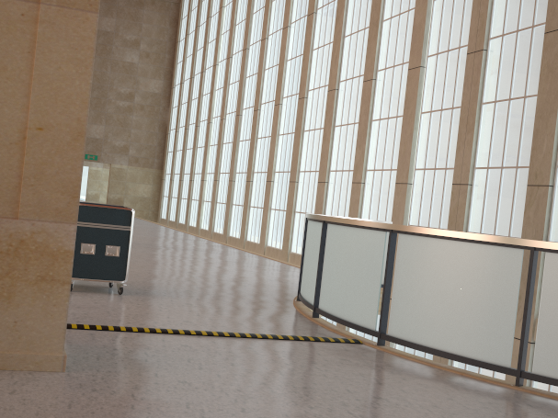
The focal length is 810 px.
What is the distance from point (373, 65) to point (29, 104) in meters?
20.7

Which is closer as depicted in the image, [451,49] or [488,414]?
[488,414]

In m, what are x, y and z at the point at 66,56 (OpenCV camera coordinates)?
(-2.05, -1.47, 7.88)

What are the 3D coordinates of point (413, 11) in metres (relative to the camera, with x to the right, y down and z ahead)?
(4.18, -6.15, 25.39)

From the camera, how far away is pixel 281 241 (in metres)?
35.0

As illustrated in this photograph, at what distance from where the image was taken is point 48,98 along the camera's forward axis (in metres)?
7.84

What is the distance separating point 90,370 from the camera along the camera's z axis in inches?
321

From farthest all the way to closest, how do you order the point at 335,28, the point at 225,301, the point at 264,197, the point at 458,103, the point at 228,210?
1. the point at 228,210
2. the point at 264,197
3. the point at 335,28
4. the point at 458,103
5. the point at 225,301

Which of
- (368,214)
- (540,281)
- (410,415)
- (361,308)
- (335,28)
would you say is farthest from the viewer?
(335,28)

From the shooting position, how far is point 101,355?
29.2ft

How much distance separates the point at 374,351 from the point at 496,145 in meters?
10.6

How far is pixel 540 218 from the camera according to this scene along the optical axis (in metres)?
18.1

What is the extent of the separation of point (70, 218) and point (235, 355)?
2.89 meters

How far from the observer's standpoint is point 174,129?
60.5 m

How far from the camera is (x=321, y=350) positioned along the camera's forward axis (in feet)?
35.4

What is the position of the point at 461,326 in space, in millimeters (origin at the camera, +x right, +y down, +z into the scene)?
(2322, 1494, 10284)

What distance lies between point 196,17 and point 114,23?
775 cm

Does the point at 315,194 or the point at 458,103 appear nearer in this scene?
the point at 458,103

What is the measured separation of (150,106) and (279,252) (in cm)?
3043

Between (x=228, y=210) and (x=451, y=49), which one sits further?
(x=228, y=210)

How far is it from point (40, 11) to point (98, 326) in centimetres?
440

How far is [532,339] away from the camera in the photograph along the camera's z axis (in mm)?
17919

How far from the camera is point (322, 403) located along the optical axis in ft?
25.5
